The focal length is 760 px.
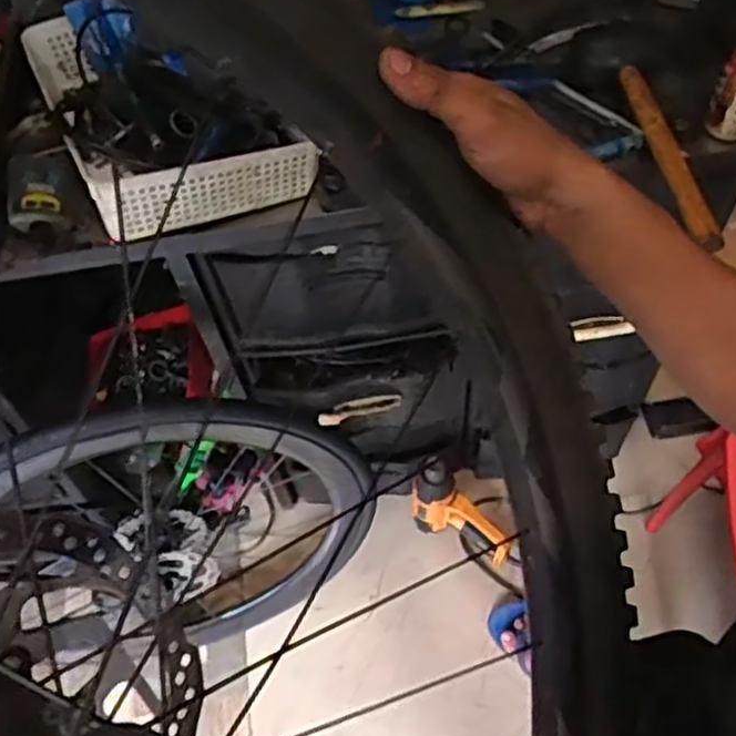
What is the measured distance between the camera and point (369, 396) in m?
1.07

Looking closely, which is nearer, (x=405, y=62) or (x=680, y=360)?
(x=405, y=62)

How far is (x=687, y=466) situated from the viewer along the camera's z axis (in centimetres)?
149.2

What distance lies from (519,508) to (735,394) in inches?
5.88

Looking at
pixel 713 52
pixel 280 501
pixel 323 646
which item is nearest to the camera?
pixel 713 52

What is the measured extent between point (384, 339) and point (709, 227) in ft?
1.45

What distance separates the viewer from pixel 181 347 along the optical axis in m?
1.39

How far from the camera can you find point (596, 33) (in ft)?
2.89

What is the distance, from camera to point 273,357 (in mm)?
1057

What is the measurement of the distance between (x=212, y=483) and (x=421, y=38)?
37.47 inches

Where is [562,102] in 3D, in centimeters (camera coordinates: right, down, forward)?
(23.5, -32.1, 89.4)

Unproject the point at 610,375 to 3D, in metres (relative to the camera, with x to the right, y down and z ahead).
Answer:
(0.402, 0.012, 1.247)

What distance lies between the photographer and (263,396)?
40.91 inches

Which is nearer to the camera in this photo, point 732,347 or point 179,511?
point 732,347

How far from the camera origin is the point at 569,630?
46.2cm

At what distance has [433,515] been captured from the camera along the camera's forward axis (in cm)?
141.5

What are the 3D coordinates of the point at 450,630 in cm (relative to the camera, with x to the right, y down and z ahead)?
(15.0, 47.1, 140.1)

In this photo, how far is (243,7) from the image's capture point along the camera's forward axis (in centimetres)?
33.7

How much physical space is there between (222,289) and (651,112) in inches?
21.20

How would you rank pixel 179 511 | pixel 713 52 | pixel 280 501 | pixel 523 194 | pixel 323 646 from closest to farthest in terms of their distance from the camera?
1. pixel 523 194
2. pixel 713 52
3. pixel 179 511
4. pixel 323 646
5. pixel 280 501

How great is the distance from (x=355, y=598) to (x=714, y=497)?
27.88 inches

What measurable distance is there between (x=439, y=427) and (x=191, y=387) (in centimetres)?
43.5

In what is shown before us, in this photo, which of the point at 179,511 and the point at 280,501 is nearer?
the point at 179,511
